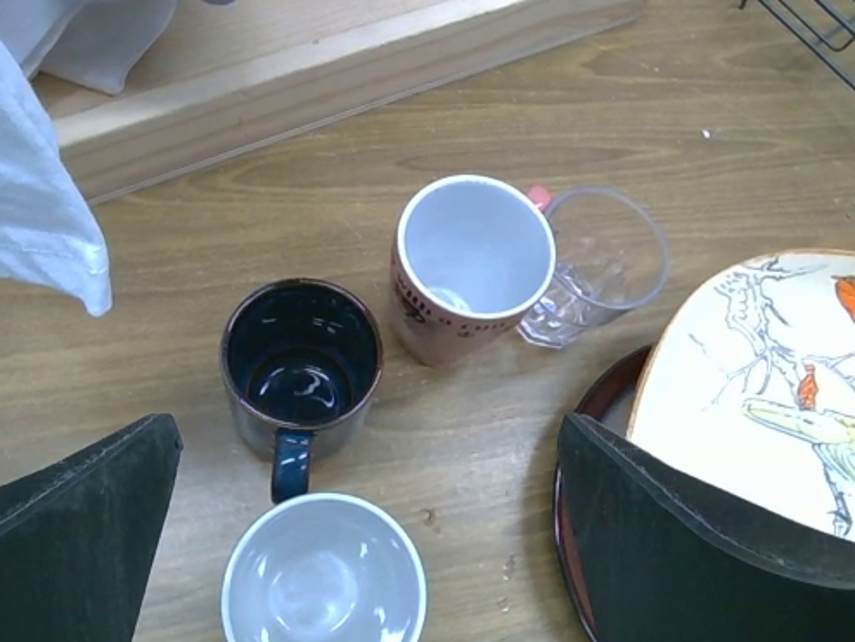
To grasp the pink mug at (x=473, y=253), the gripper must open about 2.7 in.
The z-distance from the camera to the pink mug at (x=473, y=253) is 13.2 in.
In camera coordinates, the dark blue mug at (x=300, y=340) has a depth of 12.4 in.
